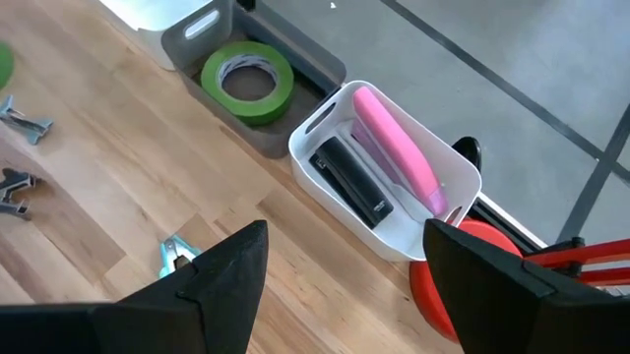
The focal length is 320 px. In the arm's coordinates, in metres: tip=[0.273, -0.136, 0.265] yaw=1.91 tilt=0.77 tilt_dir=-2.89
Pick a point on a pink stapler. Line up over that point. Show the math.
Pink stapler: at (396, 147)
Where the gripper would land: (307, 290)
Error right in the picture ≈ 0.095 m
Error up in the picture ≈ 0.151 m
Picture right, in the arm's axes = (cos(yaw), sin(yaw)) = (cos(1.91), sin(1.91)) = (-0.333, 0.943)
Picture up, in the arm's axes = (-sin(yaw), cos(yaw)) = (-0.943, -0.333)
Move = error right * picture right + error up * picture up = 0.095 * (-0.333, 0.943) + 0.151 * (-0.943, -0.333) = (-0.174, 0.039) m
New position = tip + move = (0.273, -0.136) + (-0.174, 0.039) = (0.099, -0.097) m
Distance to move = sqrt((-0.174)^2 + 0.039^2) = 0.178 m
Lined up before the move (within 0.02 m)? 0.178 >= 0.02, so no
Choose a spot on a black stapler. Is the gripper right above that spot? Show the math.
Black stapler: at (352, 182)
Where the gripper would land: (307, 290)
Error right in the picture ≈ 0.050 m
Error up in the picture ≈ 0.120 m
Picture right, in the arm's axes = (cos(yaw), sin(yaw)) = (cos(1.91), sin(1.91)) = (-0.333, 0.943)
Picture up, in the arm's axes = (-sin(yaw), cos(yaw)) = (-0.943, -0.333)
Move = error right * picture right + error up * picture up = 0.050 * (-0.333, 0.943) + 0.120 * (-0.943, -0.333) = (-0.130, 0.007) m
New position = tip + move = (0.273, -0.136) + (-0.130, 0.007) = (0.143, -0.129) m
Distance to move = sqrt((-0.130)^2 + 0.007^2) = 0.130 m
Lined up (within 0.02 m)? 0.130 >= 0.02, so no
